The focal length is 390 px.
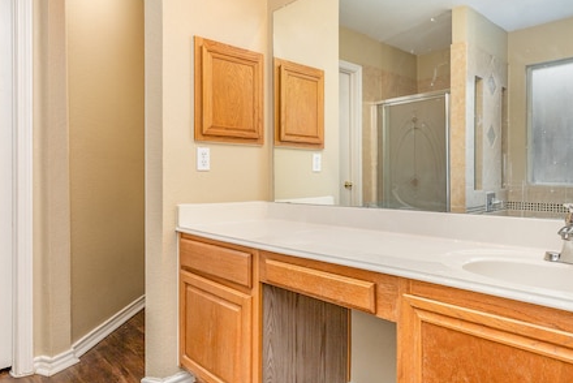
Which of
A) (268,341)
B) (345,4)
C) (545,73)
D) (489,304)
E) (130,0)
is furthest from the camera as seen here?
(130,0)

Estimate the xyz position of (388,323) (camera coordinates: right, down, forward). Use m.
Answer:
(0.44, 0.56, 1.65)

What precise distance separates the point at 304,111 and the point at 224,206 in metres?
0.66

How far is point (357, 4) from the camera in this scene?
5.97 feet

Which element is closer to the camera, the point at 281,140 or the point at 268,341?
the point at 268,341

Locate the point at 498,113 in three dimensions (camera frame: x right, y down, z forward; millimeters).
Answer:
(745, -272, 1336)

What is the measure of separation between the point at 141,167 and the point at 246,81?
1441 mm

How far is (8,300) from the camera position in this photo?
2181mm

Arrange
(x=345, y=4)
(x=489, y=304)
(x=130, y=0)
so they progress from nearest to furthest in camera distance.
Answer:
(x=489, y=304) < (x=345, y=4) < (x=130, y=0)

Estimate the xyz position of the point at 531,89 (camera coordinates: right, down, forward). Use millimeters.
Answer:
(814, -339, 1253)

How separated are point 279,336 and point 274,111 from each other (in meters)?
1.23

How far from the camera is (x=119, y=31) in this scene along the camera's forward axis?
2831 millimetres

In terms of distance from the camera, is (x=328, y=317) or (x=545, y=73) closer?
(x=545, y=73)

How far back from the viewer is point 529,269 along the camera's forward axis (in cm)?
110

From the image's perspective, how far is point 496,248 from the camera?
4.20 ft

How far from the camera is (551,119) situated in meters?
1.22

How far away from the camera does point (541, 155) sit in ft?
4.05

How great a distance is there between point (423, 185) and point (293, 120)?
2.86 feet

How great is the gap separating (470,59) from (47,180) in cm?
215

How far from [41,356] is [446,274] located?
2221mm

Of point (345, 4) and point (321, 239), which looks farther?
point (345, 4)

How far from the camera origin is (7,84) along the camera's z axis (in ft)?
6.97

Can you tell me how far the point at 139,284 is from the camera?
3223mm
